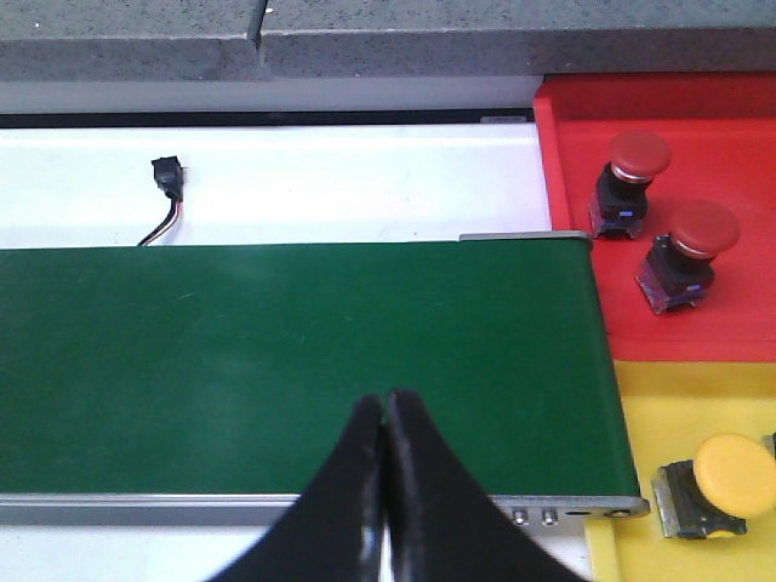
Relative to the gripper's fingertips, the more distant of the small black connector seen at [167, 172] and the yellow tray seen at [677, 405] is the small black connector.
To place the small black connector at the red button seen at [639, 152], the robot would have to move it horizontally to the right in the image.
Looking at the image, the yellow tray seen at [677, 405] is positioned relative to the red button in this vertical direction: down.
